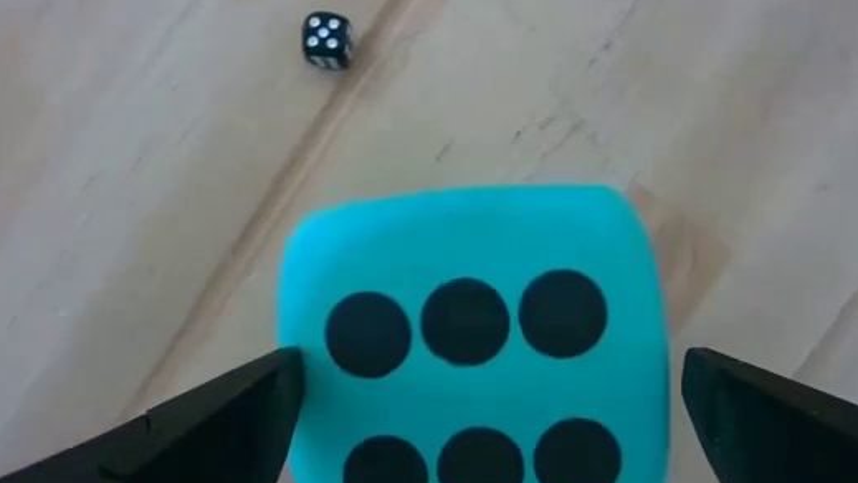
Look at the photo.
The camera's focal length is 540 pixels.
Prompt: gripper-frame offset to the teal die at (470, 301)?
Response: Estimate: 0.6 cm to the left, 1.5 cm up and 0.0 cm back.

